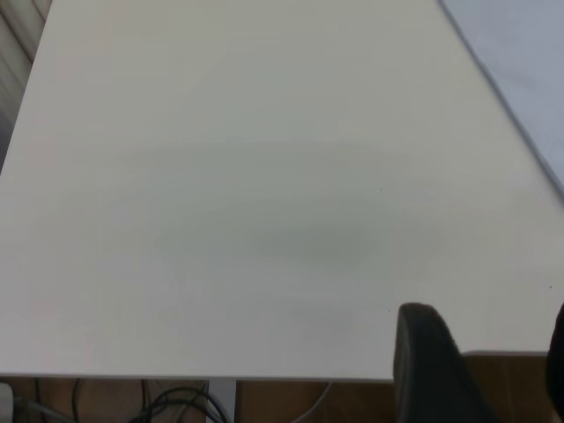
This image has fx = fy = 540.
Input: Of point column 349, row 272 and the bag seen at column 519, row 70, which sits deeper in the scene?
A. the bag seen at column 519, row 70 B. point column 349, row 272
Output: A.
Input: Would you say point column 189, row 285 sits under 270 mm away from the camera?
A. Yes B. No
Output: B.
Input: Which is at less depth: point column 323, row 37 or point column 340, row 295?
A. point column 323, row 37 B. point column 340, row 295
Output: B.
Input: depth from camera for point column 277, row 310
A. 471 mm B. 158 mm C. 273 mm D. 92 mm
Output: A.
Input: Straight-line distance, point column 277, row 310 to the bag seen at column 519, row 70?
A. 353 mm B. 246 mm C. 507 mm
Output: A.
